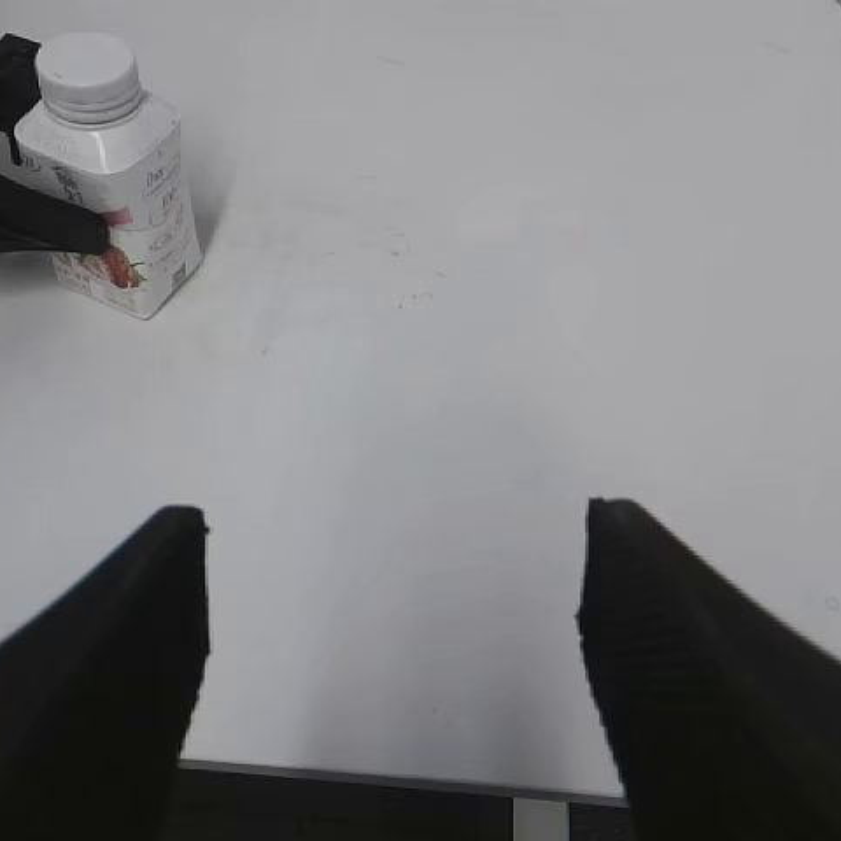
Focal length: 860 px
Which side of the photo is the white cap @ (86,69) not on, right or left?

right

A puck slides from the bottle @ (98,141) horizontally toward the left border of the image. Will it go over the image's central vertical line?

no

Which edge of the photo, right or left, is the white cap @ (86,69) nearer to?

left

